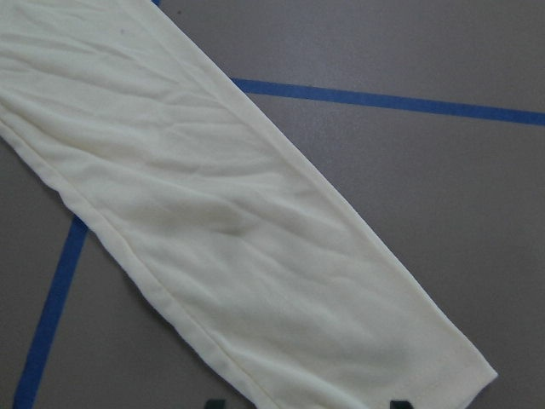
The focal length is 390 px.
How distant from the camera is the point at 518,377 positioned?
0.645 ft

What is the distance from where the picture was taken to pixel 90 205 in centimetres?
21.9

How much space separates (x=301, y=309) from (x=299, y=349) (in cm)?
1.9

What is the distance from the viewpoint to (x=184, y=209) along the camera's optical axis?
221mm

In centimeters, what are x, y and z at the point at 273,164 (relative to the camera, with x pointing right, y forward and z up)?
(0.0, 23.4, 2.3)

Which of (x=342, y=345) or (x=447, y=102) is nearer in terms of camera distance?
(x=342, y=345)

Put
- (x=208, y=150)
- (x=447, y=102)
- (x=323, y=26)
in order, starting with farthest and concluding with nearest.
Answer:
(x=323, y=26) → (x=447, y=102) → (x=208, y=150)

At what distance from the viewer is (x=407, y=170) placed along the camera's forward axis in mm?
238

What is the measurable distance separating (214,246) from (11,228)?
0.361 feet

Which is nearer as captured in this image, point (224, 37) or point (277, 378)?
point (277, 378)

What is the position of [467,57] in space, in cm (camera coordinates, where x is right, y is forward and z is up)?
(13.5, 27.4, 10.2)

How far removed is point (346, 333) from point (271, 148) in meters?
0.113

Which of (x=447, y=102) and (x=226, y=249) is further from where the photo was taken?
(x=447, y=102)

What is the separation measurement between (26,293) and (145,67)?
5.98 inches

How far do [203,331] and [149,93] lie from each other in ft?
0.492

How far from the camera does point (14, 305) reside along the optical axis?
7.78 inches

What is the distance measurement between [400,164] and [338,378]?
0.127m

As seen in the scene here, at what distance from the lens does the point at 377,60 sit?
269 millimetres

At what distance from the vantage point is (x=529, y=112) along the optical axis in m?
0.258

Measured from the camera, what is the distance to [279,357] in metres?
0.194

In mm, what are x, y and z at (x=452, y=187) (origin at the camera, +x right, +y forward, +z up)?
(107, 235, 10)

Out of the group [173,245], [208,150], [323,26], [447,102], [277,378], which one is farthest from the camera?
[323,26]

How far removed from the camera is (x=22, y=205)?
0.218m
